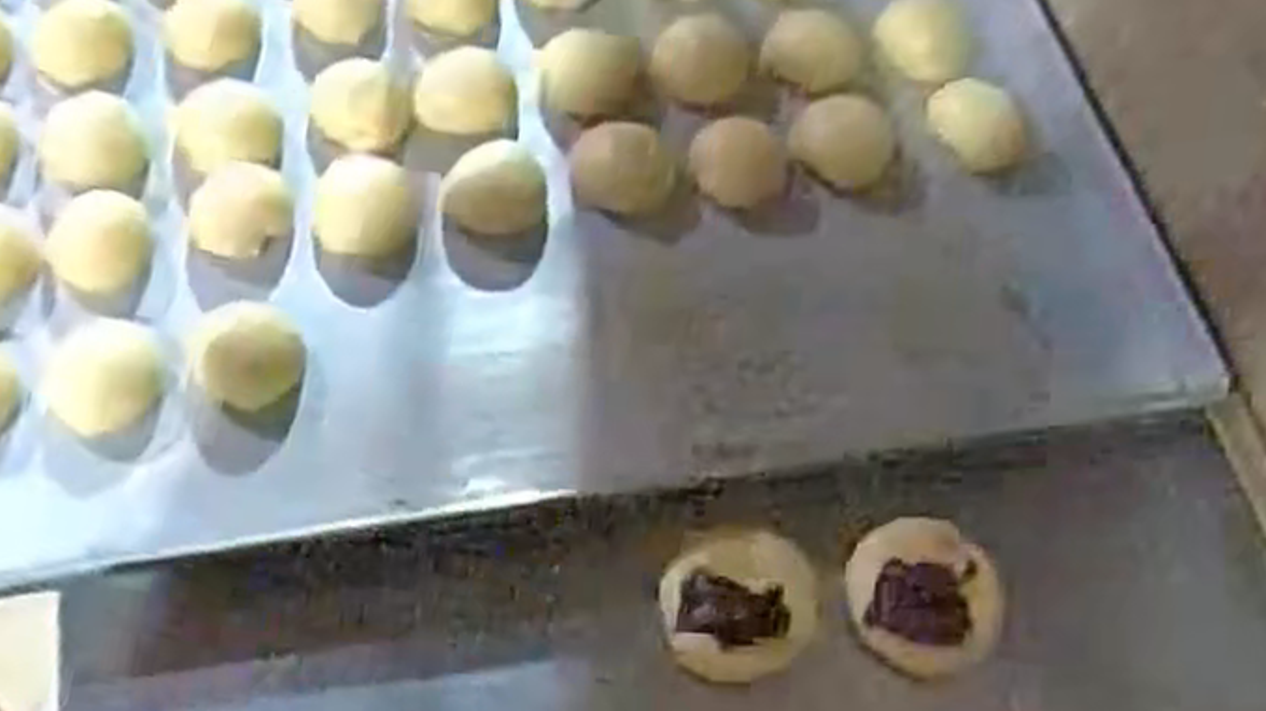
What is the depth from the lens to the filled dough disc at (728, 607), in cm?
64.0
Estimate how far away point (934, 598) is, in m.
0.637
